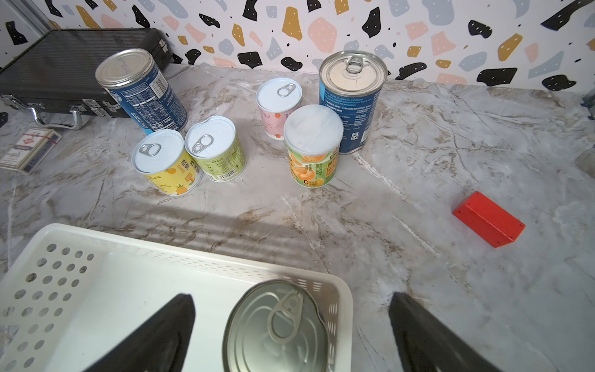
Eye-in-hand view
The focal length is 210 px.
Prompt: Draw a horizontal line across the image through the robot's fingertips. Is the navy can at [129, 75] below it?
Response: No.

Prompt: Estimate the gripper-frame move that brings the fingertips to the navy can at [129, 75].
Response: Left by 24.6 centimetres, then up by 8.5 centimetres, then forward by 27.9 centimetres.

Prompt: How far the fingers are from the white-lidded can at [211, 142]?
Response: 25.9 centimetres.

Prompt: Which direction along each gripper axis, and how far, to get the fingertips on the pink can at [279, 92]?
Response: Left by 2.5 centimetres, then up by 6.2 centimetres, then forward by 30.3 centimetres.

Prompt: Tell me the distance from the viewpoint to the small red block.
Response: 25.3 centimetres.

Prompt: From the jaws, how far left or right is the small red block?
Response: Right by 22.5 centimetres.

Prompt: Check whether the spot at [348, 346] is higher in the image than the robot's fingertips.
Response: No.

